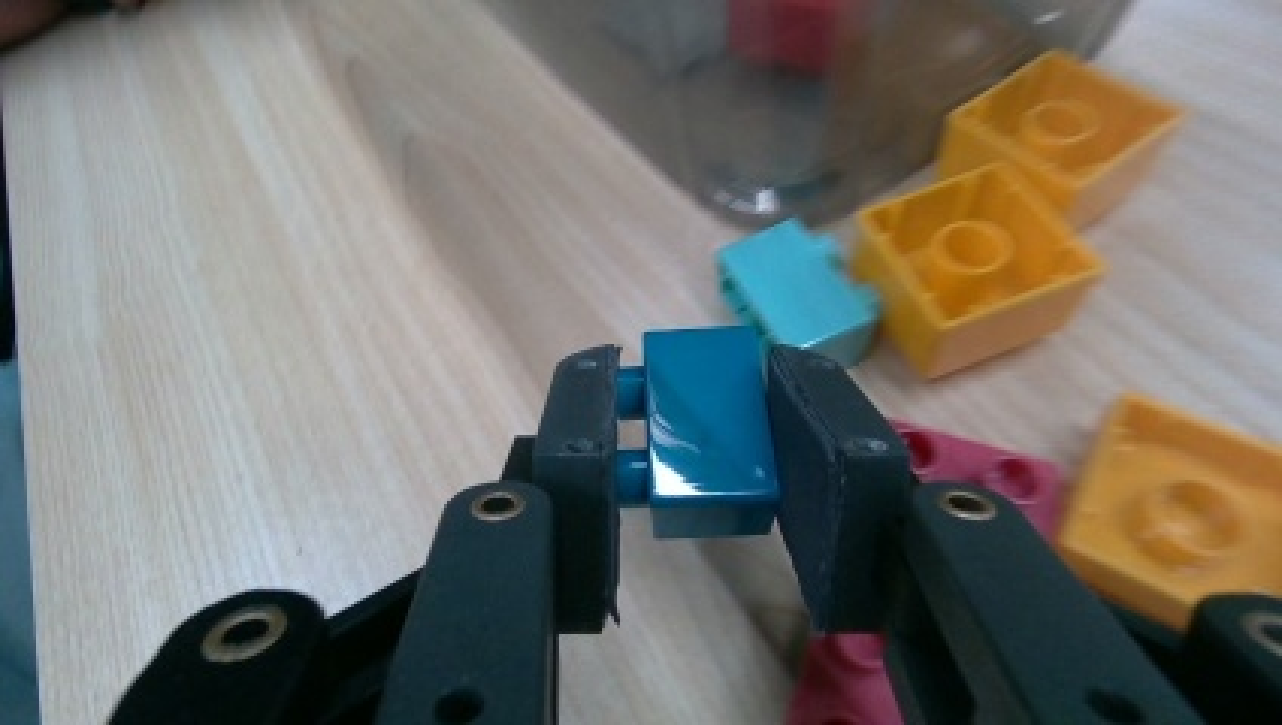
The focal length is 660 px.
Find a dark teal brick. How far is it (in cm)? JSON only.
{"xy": [702, 433], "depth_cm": 9.3}
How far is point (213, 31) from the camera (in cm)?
26.9
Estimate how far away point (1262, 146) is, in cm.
15.0
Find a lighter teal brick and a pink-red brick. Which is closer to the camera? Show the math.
Lighter teal brick: at (793, 297), depth ≈ 13.2 cm
Pink-red brick: at (981, 466), depth ≈ 11.0 cm
Depths: 11.0 < 13.2
Closer to the camera: pink-red brick
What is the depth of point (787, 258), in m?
0.137
